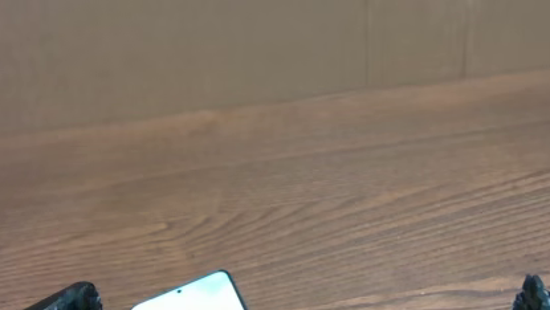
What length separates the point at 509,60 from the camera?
612mm

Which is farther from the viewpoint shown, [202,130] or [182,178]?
[202,130]

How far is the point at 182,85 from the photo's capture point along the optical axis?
613mm

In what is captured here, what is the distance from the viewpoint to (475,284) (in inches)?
11.62

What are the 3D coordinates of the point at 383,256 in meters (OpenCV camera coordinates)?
(0.085, 0.079, 0.331)

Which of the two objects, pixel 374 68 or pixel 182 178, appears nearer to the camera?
pixel 182 178

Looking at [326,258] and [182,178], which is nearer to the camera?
[326,258]

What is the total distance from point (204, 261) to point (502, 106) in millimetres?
414

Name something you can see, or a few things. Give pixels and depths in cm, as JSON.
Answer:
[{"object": "plain brown board", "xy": [285, 7], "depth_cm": 56.9}]

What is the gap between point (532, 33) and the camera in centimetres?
59.5

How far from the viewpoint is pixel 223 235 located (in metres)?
0.381

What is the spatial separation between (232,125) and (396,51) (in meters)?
0.255

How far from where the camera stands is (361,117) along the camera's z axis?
54.8 cm

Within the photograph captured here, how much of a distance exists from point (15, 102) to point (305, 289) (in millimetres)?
510

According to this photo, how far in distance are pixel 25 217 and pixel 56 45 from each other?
24.8 cm

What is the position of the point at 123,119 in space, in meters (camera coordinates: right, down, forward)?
(-0.212, -0.050, 0.632)

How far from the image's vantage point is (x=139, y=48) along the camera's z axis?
0.587 meters

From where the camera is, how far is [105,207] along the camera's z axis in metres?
0.444
